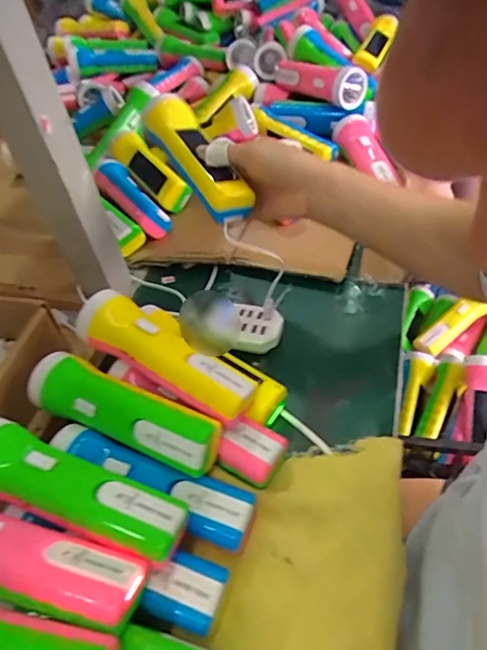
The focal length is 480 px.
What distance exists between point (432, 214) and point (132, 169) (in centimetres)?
42.8

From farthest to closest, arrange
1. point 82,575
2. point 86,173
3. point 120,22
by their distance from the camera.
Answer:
point 120,22, point 86,173, point 82,575

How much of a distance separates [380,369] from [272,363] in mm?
103

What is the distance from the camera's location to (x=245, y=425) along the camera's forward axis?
1.260ft

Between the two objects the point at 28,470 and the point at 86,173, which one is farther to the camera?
the point at 86,173

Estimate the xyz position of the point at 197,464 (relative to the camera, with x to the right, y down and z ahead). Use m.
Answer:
(-0.033, 0.100, 0.343)

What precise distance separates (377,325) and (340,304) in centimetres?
4.7

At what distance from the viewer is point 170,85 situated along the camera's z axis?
0.824 meters

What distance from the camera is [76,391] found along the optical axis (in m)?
0.383

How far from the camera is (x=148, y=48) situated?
0.918 meters

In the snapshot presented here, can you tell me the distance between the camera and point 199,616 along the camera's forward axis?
0.990 ft

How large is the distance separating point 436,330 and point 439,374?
0.093 meters

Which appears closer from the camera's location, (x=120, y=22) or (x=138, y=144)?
(x=138, y=144)

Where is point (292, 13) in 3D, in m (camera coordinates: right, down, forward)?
(0.092, -0.579, 0.890)

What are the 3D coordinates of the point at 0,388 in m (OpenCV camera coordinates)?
(-0.201, 0.053, 0.396)

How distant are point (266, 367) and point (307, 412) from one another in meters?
0.063

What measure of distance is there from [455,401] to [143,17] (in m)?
0.894

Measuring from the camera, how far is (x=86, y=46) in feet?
2.933

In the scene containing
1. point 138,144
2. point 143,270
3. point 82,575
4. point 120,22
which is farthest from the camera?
point 120,22

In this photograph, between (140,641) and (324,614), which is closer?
(140,641)

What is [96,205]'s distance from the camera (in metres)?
0.467

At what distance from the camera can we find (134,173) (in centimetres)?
66.3

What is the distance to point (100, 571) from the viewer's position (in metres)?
0.284
